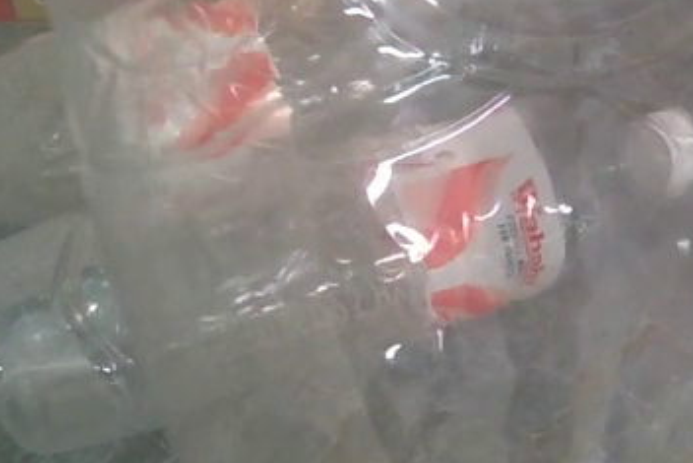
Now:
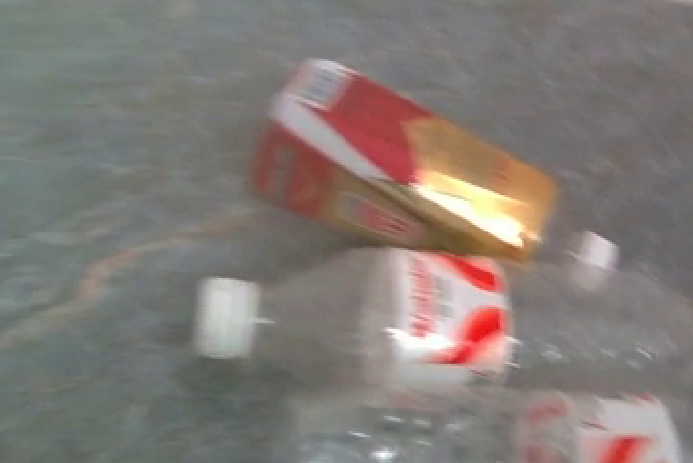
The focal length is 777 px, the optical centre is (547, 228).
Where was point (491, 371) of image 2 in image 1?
[270, 140]
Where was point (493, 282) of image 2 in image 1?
[236, 22]
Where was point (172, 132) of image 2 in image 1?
out of view
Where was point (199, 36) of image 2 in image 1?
out of view
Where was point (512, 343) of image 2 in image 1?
[287, 95]
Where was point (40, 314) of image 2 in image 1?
out of view
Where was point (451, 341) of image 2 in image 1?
[193, 118]
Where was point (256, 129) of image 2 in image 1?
out of view
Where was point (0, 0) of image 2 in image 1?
out of view
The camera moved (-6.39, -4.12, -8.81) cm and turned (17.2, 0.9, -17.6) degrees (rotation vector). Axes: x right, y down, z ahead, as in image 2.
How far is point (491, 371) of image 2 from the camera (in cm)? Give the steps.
Match in image 1: (270, 140)
Lens distortion: small
Corrected for the turn = (270, 140) rotated by (-17.2, -0.9, 17.6) degrees = (262, 289)
Shift in x = 262 - 491 = -229 px
Pixels from centre = 262 - 547 = -285 px
Depth = (focal length * move right - pixels from centre * move ahead) / shift = (777 * (-6.39) - (-285) * (-8.81)) / (-229) = (-4965.03 - 2510.85) / (-229) = -7475.88 / (-229) = 32.6 cm
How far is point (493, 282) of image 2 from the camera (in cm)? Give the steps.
Match in image 1: (236, 22)
Lens distortion: small
Corrected for the turn = (236, 22) rotated by (-17.2, -0.9, 17.6) degrees = (277, 174)
Shift in x = 277 - 493 = -216 px
Pixels from centre = 277 - 547 = -270 px
Depth = (focal length * move right - pixels from centre * move ahead) / shift = (777 * (-6.39) - (-270) * (-8.81)) / (-216) = (-4965.03 - 2378.7) / (-216) = -7343.73 / (-216) = 34.0 cm
